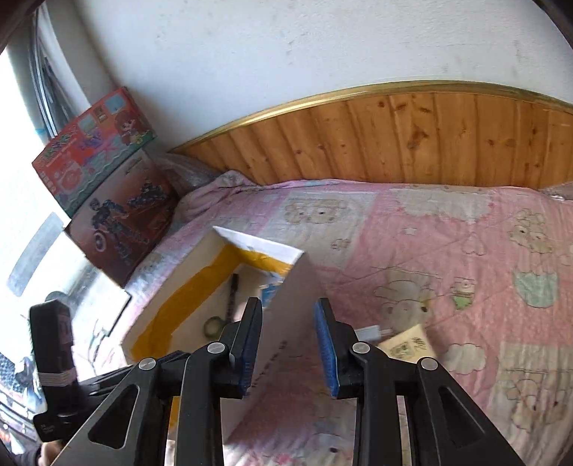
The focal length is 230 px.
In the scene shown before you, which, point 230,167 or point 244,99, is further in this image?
point 230,167

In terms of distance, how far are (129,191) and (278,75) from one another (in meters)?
0.667

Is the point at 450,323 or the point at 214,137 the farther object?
the point at 214,137

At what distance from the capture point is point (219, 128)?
636 mm

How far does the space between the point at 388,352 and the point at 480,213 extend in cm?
33.2

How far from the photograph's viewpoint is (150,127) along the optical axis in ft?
2.505

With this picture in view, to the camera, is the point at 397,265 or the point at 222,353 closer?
the point at 222,353

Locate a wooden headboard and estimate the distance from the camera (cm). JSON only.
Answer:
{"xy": [437, 140], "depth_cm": 37.6}

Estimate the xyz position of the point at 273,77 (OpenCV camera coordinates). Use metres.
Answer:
(-0.031, -0.362, 0.448)

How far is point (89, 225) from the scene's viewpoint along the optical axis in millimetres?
587

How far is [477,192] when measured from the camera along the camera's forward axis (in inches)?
14.36

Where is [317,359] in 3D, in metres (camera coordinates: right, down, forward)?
(0.045, 0.182, 0.295)

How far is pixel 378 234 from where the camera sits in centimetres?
41.5

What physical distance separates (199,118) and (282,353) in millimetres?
695

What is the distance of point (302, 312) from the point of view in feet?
1.027

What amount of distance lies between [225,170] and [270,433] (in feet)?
2.495

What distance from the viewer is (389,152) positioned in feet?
1.514

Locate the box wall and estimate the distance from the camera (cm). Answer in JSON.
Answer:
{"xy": [287, 328], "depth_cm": 29.0}

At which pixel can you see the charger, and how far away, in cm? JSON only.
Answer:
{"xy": [370, 332], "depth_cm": 26.8}

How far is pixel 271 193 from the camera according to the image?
2.268 feet
